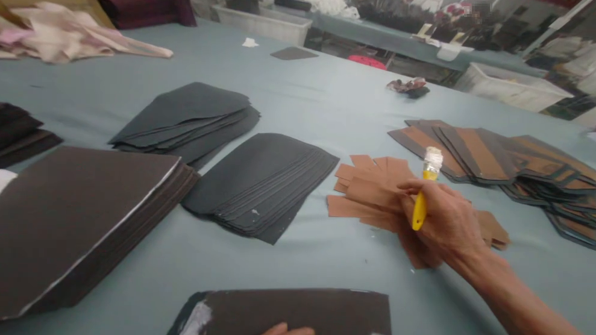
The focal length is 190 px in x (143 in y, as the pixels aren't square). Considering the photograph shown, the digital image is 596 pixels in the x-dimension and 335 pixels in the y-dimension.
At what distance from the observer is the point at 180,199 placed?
0.285 m

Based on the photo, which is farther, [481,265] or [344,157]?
[344,157]

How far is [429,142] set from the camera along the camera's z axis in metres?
0.454

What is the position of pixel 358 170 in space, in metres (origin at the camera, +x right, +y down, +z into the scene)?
(0.122, 0.007, 0.370)

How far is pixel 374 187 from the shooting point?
1.027 ft

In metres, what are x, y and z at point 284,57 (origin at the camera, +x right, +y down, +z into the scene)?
(-0.048, -0.576, 0.767)

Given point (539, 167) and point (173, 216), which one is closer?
point (173, 216)

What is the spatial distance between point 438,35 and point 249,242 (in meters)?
2.943

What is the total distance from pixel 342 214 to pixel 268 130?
0.907 feet

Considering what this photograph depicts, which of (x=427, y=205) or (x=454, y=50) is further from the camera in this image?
(x=454, y=50)

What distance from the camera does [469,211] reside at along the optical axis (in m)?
0.219

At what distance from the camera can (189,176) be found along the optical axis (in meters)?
0.296

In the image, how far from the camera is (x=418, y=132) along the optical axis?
1.601 ft

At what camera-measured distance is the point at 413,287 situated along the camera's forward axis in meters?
0.231

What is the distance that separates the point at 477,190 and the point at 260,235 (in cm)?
45.4

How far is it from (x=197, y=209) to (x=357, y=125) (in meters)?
0.429

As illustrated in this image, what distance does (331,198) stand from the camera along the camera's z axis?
31.4 centimetres

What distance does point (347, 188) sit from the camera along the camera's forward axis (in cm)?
31.9

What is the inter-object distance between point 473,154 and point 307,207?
0.436 m

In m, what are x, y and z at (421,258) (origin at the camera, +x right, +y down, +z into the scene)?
(0.179, 0.173, 0.258)

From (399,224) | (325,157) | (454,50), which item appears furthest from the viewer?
(454,50)

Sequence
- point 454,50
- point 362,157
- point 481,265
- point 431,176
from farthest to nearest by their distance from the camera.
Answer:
point 454,50
point 362,157
point 431,176
point 481,265

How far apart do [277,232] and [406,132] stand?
460mm
